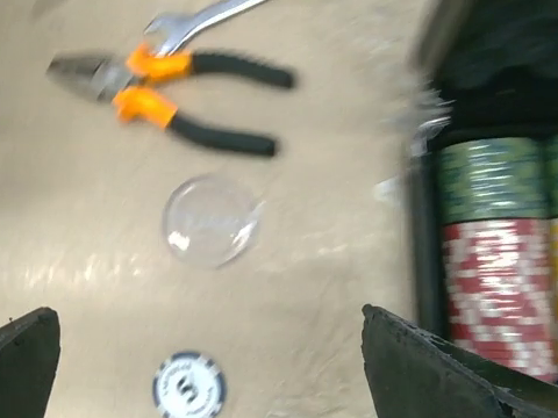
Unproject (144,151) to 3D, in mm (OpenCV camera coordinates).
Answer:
(-78, -33, 286)

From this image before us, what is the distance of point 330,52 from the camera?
0.287 m

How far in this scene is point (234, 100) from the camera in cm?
28.7

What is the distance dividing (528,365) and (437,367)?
0.444ft

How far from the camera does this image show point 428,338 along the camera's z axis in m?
0.118

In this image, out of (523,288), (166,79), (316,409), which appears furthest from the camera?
(166,79)

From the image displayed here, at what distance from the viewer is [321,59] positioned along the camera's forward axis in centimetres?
28.7

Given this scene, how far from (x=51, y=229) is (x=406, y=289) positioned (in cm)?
20.2

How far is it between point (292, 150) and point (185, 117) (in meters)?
0.061

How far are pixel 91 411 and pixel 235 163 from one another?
0.162 meters

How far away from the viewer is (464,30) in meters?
0.197

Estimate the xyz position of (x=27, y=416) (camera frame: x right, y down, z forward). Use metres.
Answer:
(-0.061, 0.050, 0.113)

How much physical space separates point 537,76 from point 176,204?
182 mm

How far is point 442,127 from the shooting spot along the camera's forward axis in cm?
24.1

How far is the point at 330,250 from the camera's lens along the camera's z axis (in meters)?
0.272

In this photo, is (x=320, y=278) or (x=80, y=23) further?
(x=80, y=23)

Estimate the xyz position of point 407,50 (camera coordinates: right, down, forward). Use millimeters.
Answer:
(67, -84, 284)

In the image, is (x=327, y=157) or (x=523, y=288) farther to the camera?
(x=327, y=157)

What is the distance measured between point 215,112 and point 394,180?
0.343 feet

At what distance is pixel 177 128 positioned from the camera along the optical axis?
27.5 centimetres

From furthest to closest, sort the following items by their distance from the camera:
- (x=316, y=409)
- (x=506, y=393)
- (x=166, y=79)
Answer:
(x=166, y=79), (x=316, y=409), (x=506, y=393)

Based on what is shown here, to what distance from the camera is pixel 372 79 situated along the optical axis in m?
0.283

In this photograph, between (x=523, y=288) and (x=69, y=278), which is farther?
(x=69, y=278)
